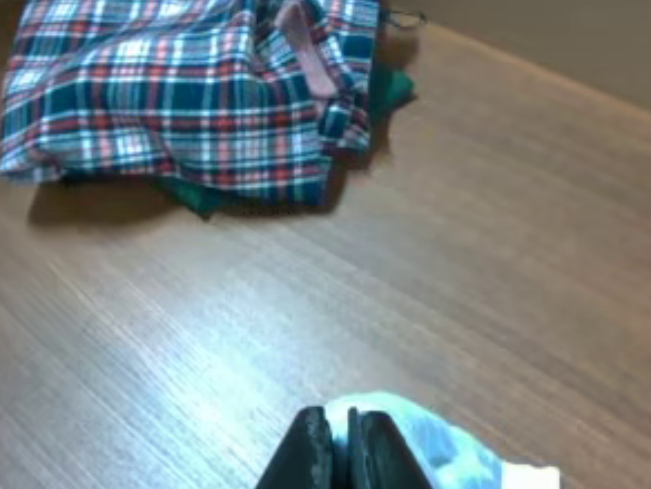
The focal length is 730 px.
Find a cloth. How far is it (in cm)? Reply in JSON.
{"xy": [152, 85], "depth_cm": 48.0}
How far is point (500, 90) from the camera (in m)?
0.571
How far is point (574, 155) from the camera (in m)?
0.515
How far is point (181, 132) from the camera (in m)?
0.480
